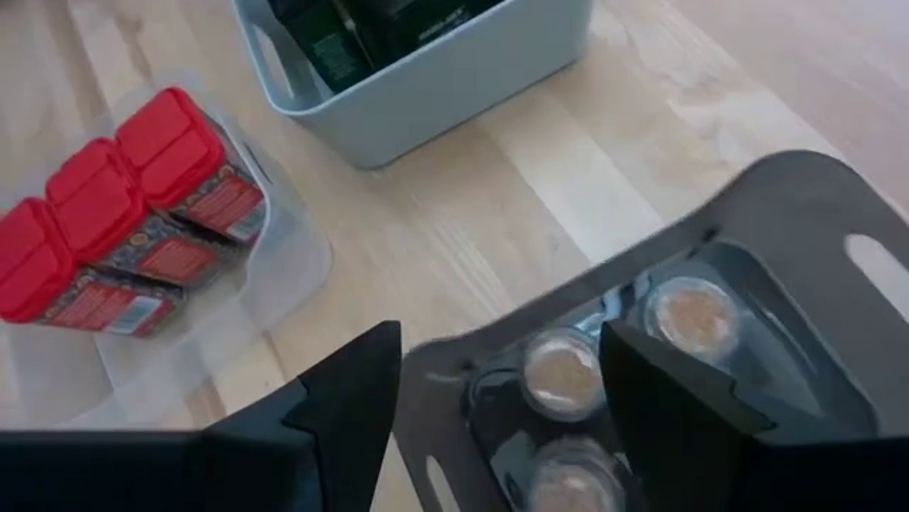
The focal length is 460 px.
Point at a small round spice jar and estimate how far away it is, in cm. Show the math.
Position in the image: (560, 369)
Edges: (563, 329), (563, 421)
Apparent size = 421 − 329 = 92 px
Physical size ≈ 4.1 cm
Distance = focal length × physical size / apparent size = 460 × 4.1 / 92 = 20.5 cm
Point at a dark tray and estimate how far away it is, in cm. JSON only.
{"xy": [797, 204], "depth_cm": 21.3}
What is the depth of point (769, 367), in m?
0.223
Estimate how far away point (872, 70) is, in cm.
25.0
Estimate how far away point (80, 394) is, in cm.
31.7
